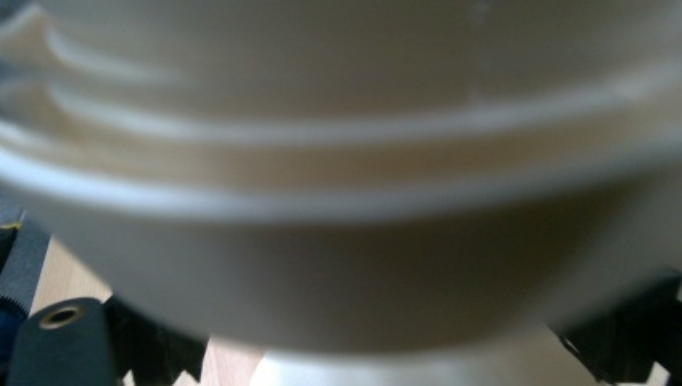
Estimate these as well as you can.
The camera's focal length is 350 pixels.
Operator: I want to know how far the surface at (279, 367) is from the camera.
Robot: 0.185m
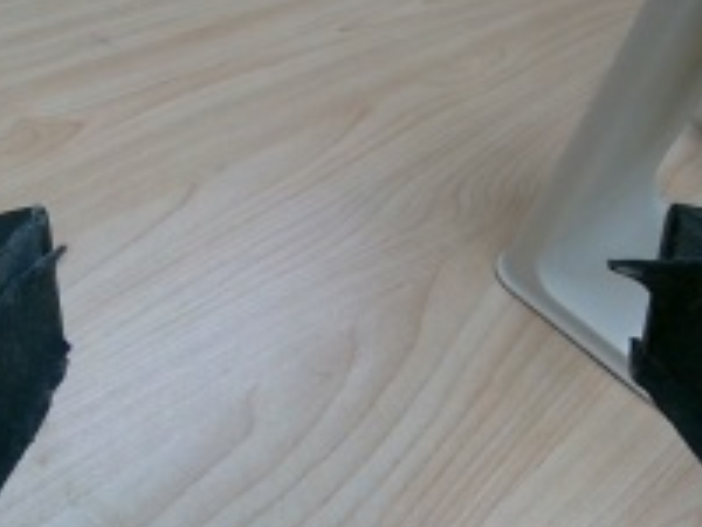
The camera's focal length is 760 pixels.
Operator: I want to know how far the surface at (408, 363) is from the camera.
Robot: 0.290m
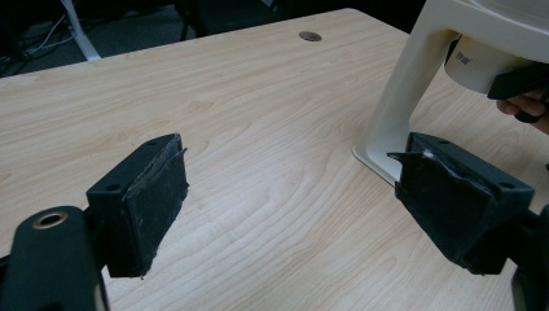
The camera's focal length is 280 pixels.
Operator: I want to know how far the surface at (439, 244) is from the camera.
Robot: 0.082m
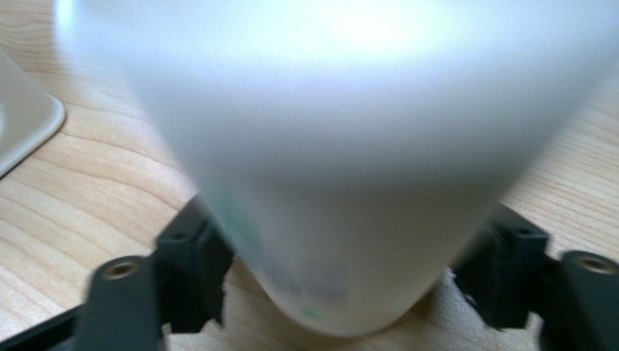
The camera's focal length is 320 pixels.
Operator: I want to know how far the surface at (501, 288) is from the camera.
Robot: 0.070m
